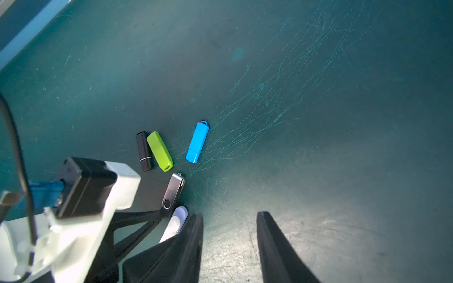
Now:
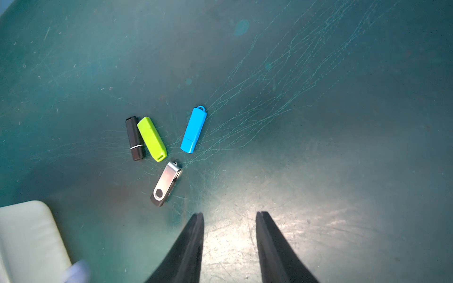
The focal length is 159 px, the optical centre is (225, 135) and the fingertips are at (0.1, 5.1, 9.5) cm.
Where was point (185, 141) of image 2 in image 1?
[189, 152]
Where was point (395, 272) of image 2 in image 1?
[381, 266]
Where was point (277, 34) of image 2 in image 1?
[268, 59]
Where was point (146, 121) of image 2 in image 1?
[154, 135]
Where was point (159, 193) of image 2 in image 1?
[167, 203]
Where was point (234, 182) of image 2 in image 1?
[234, 188]
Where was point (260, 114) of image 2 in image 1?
[256, 126]
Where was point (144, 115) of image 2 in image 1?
[153, 130]
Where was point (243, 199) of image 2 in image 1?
[243, 204]
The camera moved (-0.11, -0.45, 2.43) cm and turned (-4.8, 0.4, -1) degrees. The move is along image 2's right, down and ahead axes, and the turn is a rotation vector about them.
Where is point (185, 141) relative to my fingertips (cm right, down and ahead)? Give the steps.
Match in image 1: (189, 152)
Lens distortion: small
With the camera's turn undone = (189, 152) rotated by (4.8, -0.4, 1) degrees = (188, 138)
Shift in x = 188 - 185 = 3 px, too small to triangulate
Depth ≈ 19.7 cm
Right of the camera ≈ -5.0 cm
Down from the camera ≈ 0.6 cm
From the fingertips = (right, down, depth) - fingertips = (-5.0, 0.6, 19.7) - (0.1, 5.1, 9.5) = (-5.1, -4.5, 10.2) cm
Would closing now pinch that exact spot? no
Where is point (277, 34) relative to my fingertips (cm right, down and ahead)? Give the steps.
Match in image 1: (268, 59)
Lens distortion: small
With the camera's turn undone = (268, 59) rotated by (4.8, -0.4, 1) degrees = (270, 43)
Shift in y = 43 - 34 = 9 px, too small to triangulate
Depth ≈ 17.6 cm
Right of the camera ≈ 5.8 cm
Down from the camera ≈ -10.5 cm
From the fingertips = (right, down, depth) - fingertips = (5.8, -10.5, 17.6) - (0.1, 5.1, 9.5) = (5.7, -15.6, 8.1) cm
Would closing now pinch that exact spot? no
